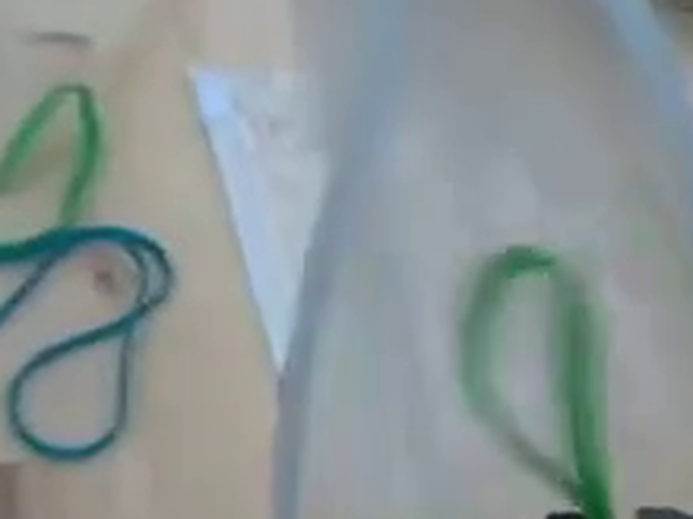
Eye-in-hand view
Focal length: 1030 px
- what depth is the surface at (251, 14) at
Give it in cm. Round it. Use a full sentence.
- The camera is separated from the surface at (251, 14) by 41 cm.
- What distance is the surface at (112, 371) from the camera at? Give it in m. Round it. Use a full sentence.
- The camera sees the surface at (112, 371) at a depth of 0.31 m.
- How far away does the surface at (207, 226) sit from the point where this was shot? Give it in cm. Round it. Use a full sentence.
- Along the camera's viewing axis, the surface at (207, 226) is 35 cm out.
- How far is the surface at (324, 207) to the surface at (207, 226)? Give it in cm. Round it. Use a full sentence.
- Measured point to point, the surface at (324, 207) and the surface at (207, 226) are 4 cm apart.
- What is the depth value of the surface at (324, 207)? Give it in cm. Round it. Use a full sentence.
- Relative to the camera, the surface at (324, 207) sits at a depth of 37 cm.
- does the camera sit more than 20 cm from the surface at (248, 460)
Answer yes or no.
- yes
